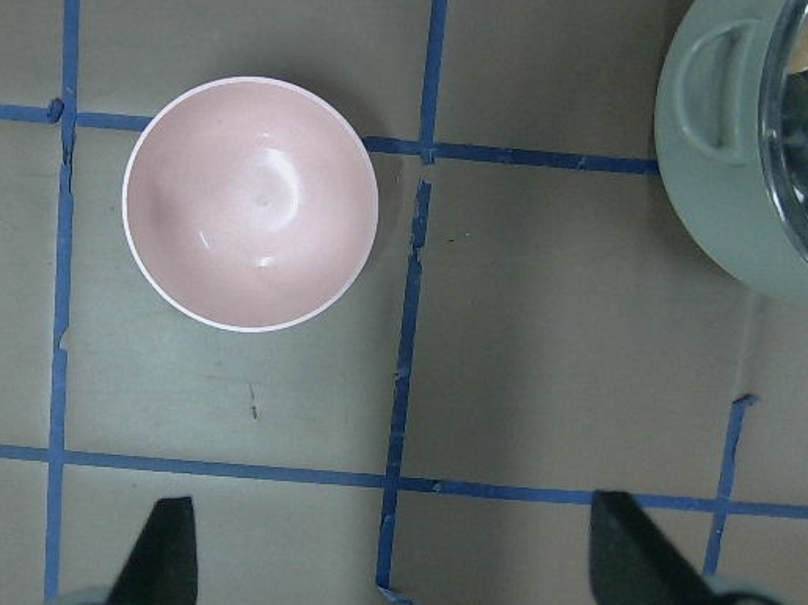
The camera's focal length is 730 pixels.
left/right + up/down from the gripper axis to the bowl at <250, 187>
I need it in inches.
left 3 inches / up 3 inches
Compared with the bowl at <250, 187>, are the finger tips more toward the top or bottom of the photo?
bottom
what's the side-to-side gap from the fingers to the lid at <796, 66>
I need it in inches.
right 9 inches
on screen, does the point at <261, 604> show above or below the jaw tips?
below
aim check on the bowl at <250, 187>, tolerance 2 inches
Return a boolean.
false
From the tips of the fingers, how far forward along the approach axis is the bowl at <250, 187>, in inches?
13 inches
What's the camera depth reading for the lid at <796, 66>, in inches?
15 inches
